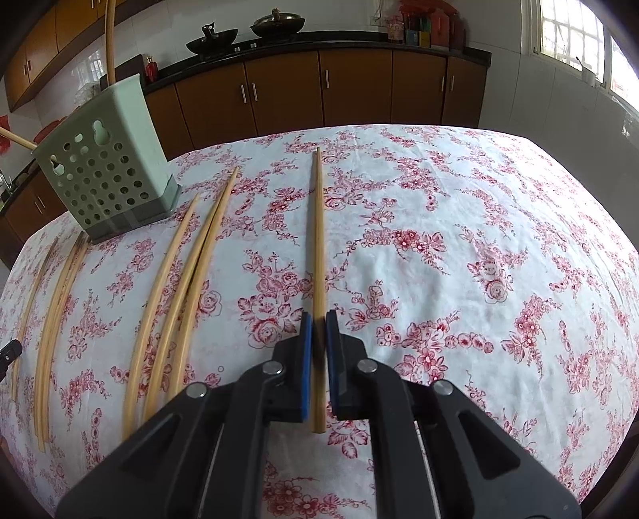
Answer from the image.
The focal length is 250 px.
Is it point (417, 221) or point (514, 374) that's farther from the camera? For point (417, 221) versus point (514, 374), the deeper object is point (417, 221).
Determine whether point (260, 76) is positioned at a distance of less than 390mm from the camera. Answer yes or no. no
I'm trying to tell which is farther from the camera, point (129, 147) or point (266, 159). Of point (129, 147) and point (266, 159), the one sitting further away is point (266, 159).
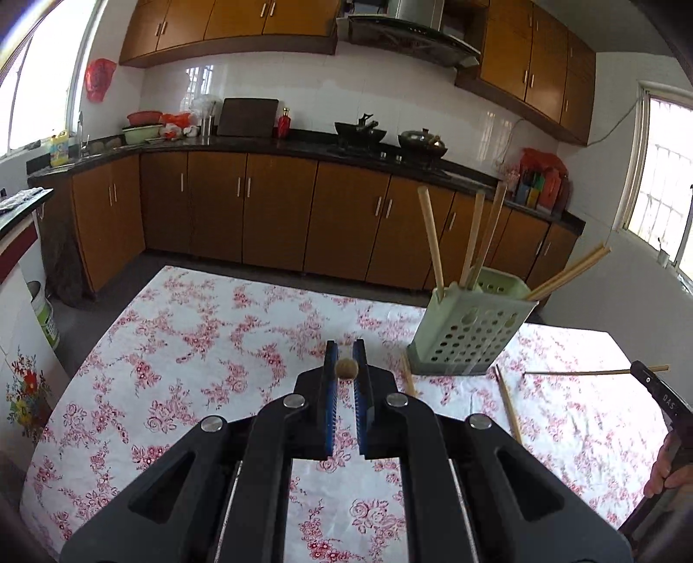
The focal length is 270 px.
Is it point (160, 429) or point (461, 160) that's farther from the camera? For point (160, 429) versus point (461, 160), the deeper object is point (461, 160).
Determine whether point (156, 417) is positioned at a distance of less than 80mm from the camera. Answer yes or no. no
I'm trying to tell which is farther from the camera, point (513, 250) or point (501, 402). Of point (513, 250) and point (501, 402), the one sitting further away is point (513, 250).
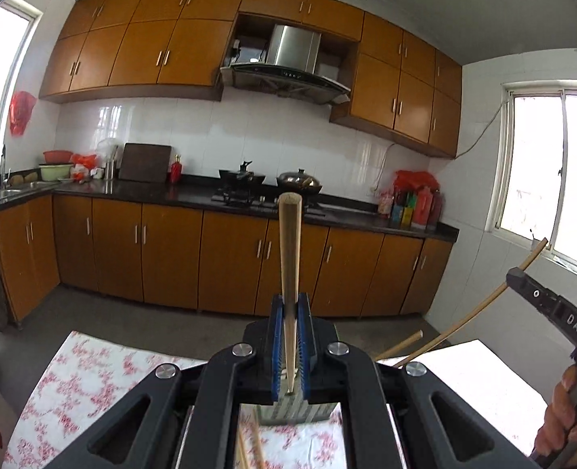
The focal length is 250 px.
Is it point (349, 290) or point (285, 435) that's farther from the camera? For point (349, 290) versus point (285, 435), the deeper object is point (349, 290).
Determine whether point (424, 209) is positioned at a distance of less than 900mm from the camera. Answer yes or no. no
I'm trying to tell which is farther from the camera, point (173, 53) or point (369, 49). Of point (173, 53) and point (369, 49), the one sitting further away is point (369, 49).
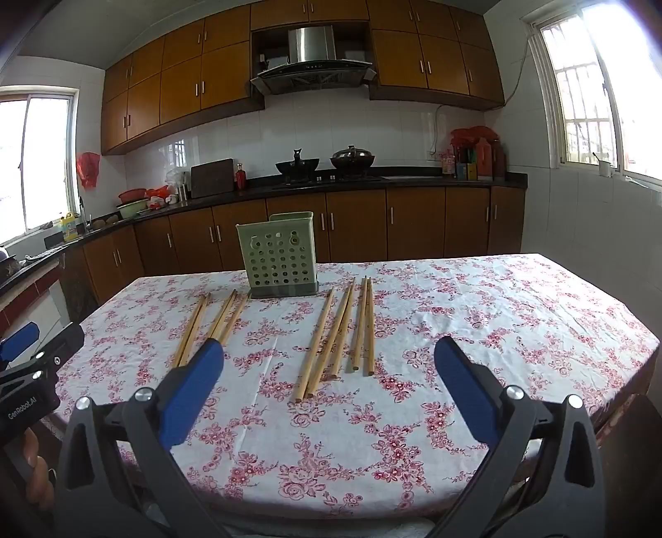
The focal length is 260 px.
Is it point (407, 431) or point (479, 181) that's farther from the camera? For point (407, 431) versus point (479, 181), the deeper object is point (479, 181).
Determine whether point (186, 410) is positioned at a distance of less than 40mm from the camera. Answer yes or no. no
I'm trying to tell which is farther from the camera, point (356, 88) or point (411, 184). Of point (356, 88) and point (411, 184), the one sitting further away is point (356, 88).
